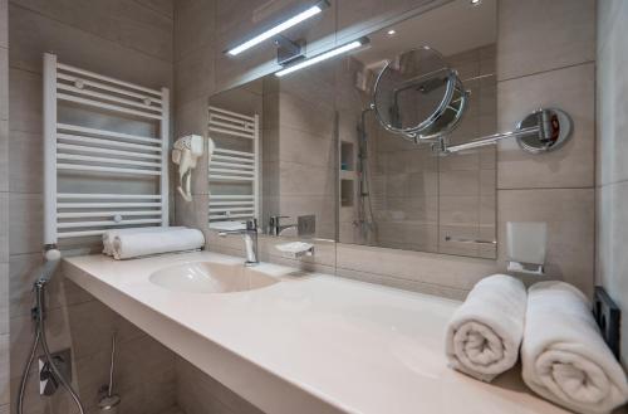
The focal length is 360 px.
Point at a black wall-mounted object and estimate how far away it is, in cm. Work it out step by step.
Position in the image: (607, 318)
Endpoints: (598, 286), (618, 359)
Size in pixels = √((618 - 598)² + (359 - 286)²) = 76 px
Real size ≈ 10.3 cm
Depth = focal length · real size / size in pixels = 360 · 10.3 / 76 = 48.8 cm
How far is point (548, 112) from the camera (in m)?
0.680
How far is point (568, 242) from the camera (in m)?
0.671
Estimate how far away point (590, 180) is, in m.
0.649
